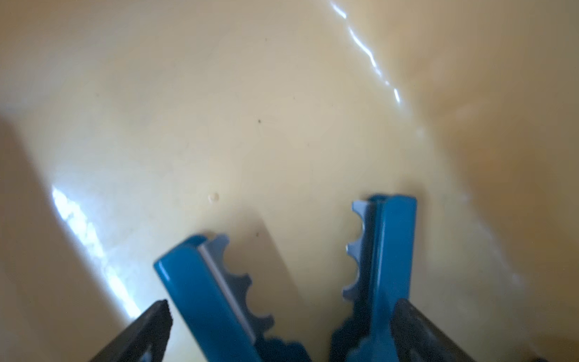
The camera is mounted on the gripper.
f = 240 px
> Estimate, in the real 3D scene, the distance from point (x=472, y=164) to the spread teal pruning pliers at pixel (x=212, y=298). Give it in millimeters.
Around 136 millimeters.
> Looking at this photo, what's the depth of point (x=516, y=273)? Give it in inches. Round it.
Point (x=516, y=273) sits about 5 inches away.
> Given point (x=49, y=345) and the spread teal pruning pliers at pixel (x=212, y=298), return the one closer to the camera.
The spread teal pruning pliers at pixel (x=212, y=298), it seems.
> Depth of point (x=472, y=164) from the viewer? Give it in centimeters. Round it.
It's 12 centimeters away.
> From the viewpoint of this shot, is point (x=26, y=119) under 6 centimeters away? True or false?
False
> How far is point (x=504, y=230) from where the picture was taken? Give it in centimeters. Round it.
Roughly 13 centimeters from the viewpoint.
